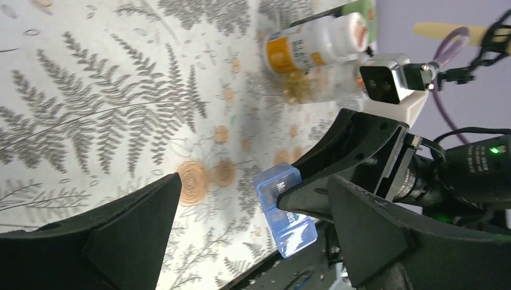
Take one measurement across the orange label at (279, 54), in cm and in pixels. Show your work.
Real span ≈ 3.8 cm
Edge pixels: (275, 40), (285, 72)
Span in the image = √((285 - 275)² + (72 - 40)²) = 34 px
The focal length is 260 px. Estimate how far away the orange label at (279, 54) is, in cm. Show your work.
Depth = focal length · real span / span in the image = 260 · 3.8 / 34 = 29.1 cm
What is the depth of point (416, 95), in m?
0.235
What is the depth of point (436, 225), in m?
0.079
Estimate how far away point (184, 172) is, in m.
0.227
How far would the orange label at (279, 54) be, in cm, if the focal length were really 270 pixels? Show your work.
Depth = focal length · real span / span in the image = 270 · 3.8 / 34 = 30.2 cm
